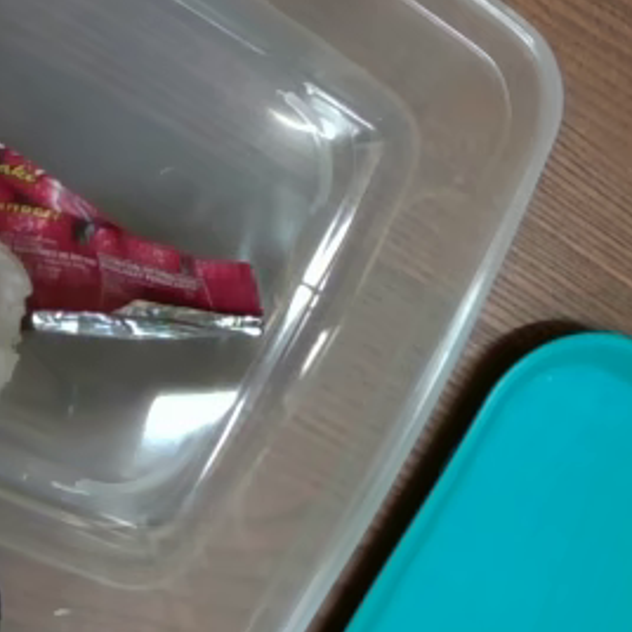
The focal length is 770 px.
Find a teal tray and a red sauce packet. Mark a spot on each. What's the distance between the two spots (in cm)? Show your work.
Teal tray: pixel (538, 623), depth: about 31.3 cm
Red sauce packet: pixel (119, 288), depth: about 21.9 cm
Offset across the image: about 19.4 cm
Depth offset = 31.3 - 21.9 = 9.4 cm
Straight-line distance = sqrt(offset across the image^2 + depth offset^2) = sqrt(19.4^2 + 9.4^2) = 21.6 cm
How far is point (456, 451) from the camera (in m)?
0.279
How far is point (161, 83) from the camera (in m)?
0.249
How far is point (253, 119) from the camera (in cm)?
25.8
